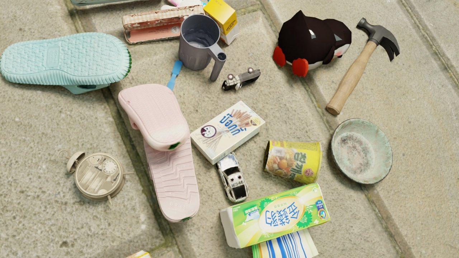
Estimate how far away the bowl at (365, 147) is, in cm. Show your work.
Opposite edges: (362, 119), (362, 184)
Real size parallel to the image plane ≈ 15.3 cm
Size in pixels = 184 − 119 = 65 px
Focal length ≈ 330 px
Depth = focal length × real size / size in pixels = 330 × 15.3 / 65 = 77.7 cm
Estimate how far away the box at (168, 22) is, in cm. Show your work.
Opposite edges: (122, 24), (204, 13)
Real size parallel to the image plane ≈ 18.7 cm
Size in pixels = √((204 − 122)² + (24 − 13)²) = 83 px
Depth = focal length × real size / size in pixels = 330 × 18.7 / 83 = 74.3 cm
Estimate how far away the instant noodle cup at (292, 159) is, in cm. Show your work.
Opposite edges: (263, 163), (321, 162)
Real size parallel to the image plane ≈ 12.4 cm
Size in pixels = √((321 − 263)² + (163 − 162)²) = 58 px
Depth = focal length × real size / size in pixels = 330 × 12.4 / 58 = 70.6 cm
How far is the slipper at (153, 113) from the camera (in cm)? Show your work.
Opposite edges: (139, 85), (172, 149)
Real size parallel to the image plane ≈ 14.4 cm
Size in pixels = √((172 − 139)² + (149 − 85)²) = 72 px
Depth = focal length × real size / size in pixels = 330 × 14.4 / 72 = 66.0 cm
